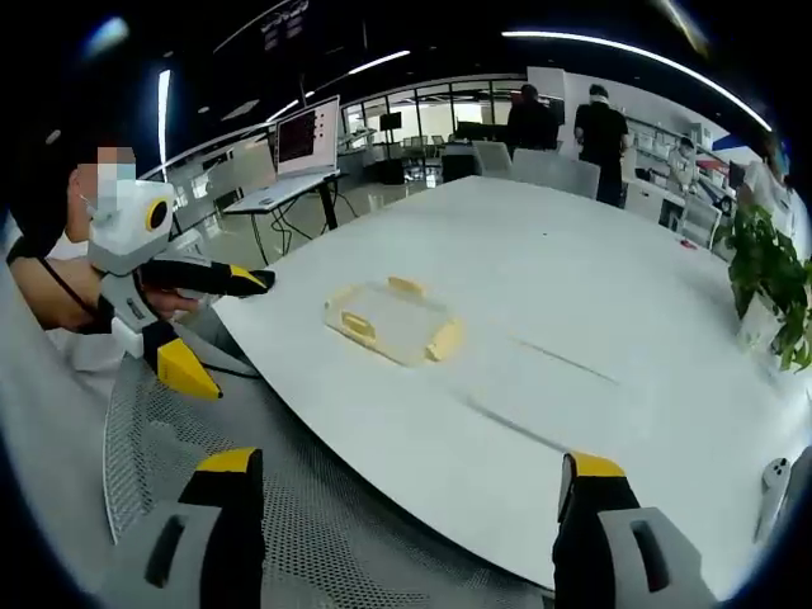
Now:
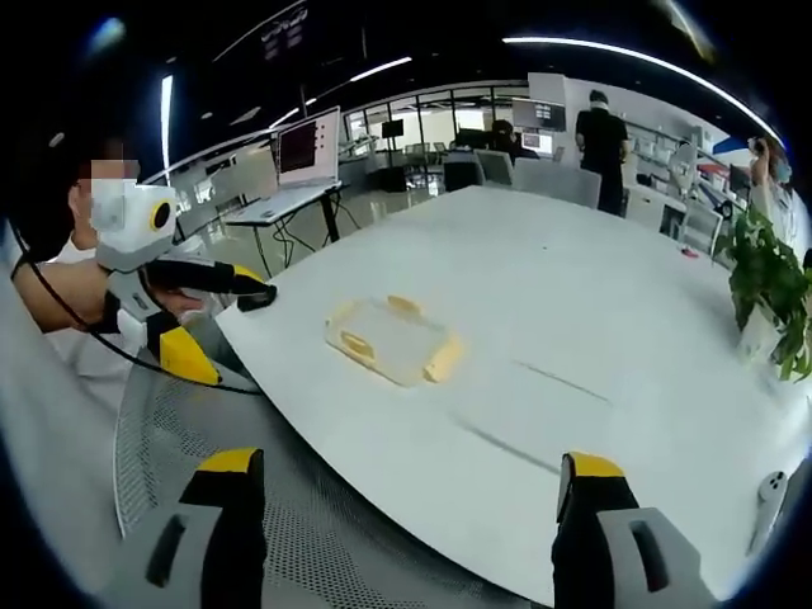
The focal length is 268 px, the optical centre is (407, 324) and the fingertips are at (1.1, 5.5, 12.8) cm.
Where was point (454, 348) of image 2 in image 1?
[456, 328]
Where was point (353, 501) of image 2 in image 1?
[355, 486]
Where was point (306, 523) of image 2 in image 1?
[306, 511]
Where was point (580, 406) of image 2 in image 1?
[584, 386]
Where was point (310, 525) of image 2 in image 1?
[310, 516]
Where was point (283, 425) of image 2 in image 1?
[282, 409]
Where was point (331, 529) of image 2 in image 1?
[332, 519]
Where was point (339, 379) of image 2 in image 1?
[339, 361]
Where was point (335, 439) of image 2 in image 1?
[337, 424]
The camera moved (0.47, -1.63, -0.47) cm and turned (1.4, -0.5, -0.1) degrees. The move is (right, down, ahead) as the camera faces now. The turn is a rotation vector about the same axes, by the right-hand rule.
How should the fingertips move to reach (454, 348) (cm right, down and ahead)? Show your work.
In image 1: (456, 328)
Lens distortion: small
With the camera's turn undone = (456, 328) rotated by (-1.4, 0.5, 0.1) degrees = (458, 335)
Disparity in y = 335 - 348 = -13 px
Pixels from centre = 335 - 324 = 11 px
Depth = (focal length * move down - pixels from centre * move ahead) / disparity = (268 * (-1.63) - 11 * (-0.47)) / (-13) = (-436.84 - (-5.17)) / (-13) = -431.67 / (-13) = 33.2 cm
Right of the camera = (x - centre x) * depth / focal length = (454 - 407) * 33.2 / 268 = 5.8 cm
Down from the camera = (y - centre y) * depth / focal length = (348 - 324) * 33.2 / 268 = 3.0 cm
Offset = (right, down, depth) - fingertips = (5.8, 3.0, 33.2) - (1.1, 5.5, 12.8) = (4.7, -2.5, 20.4) cm
Between the fingers? no
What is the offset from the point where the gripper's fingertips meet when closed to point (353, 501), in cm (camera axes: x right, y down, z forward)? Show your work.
In image 1: (355, 486)
Lens distortion: too large to triangulate
Depth ≈ 21.1 cm
Right of the camera ≈ -5.1 cm
Down from the camera ≈ 16.9 cm
Offset = (right, down, depth) - fingertips = (-5.1, 16.9, 21.1) - (1.1, 5.5, 12.8) = (-6.2, 11.4, 8.3) cm
Between the fingers? no
